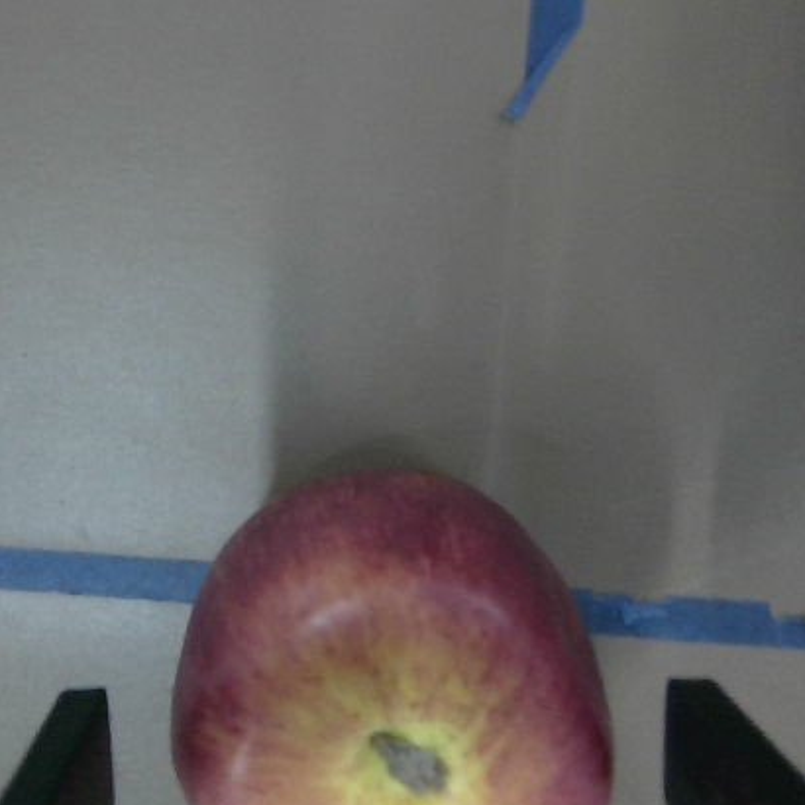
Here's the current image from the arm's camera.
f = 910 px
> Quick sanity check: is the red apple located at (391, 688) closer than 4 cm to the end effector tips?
yes
